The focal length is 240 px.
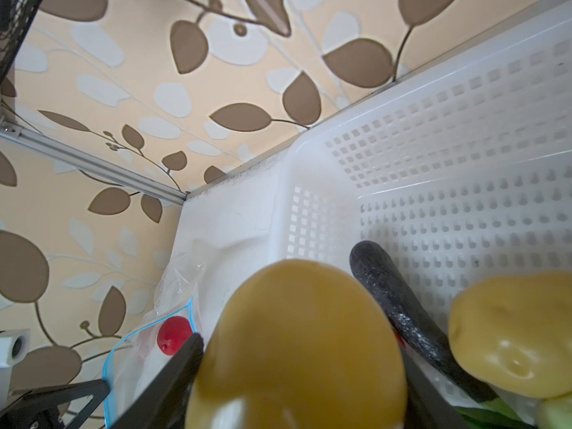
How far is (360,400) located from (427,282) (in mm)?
206

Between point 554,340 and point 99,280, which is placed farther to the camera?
point 99,280

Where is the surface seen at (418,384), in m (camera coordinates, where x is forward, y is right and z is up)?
(0.068, 0.037, -0.045)

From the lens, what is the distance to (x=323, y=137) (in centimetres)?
25.0

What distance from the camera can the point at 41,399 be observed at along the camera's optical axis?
0.268m

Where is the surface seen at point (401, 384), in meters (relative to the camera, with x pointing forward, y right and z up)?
(0.068, 0.032, -0.044)

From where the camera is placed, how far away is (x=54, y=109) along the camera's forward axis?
1.563ft

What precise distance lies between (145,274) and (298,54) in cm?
66.7

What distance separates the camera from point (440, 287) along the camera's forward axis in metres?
0.223

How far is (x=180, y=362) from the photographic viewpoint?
0.076 metres

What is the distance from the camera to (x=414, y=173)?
25.4 cm

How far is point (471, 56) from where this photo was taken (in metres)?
0.164

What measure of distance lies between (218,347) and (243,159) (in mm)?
532

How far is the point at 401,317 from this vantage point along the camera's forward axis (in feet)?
0.680

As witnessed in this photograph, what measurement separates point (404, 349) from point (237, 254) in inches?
12.74

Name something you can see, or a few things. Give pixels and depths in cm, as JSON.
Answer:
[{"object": "potato", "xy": [297, 326], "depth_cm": 7.0}, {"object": "basket", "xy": [455, 156], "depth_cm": 22.4}]

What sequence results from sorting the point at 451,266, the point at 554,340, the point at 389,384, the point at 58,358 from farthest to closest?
1. the point at 58,358
2. the point at 451,266
3. the point at 554,340
4. the point at 389,384

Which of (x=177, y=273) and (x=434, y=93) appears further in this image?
(x=177, y=273)
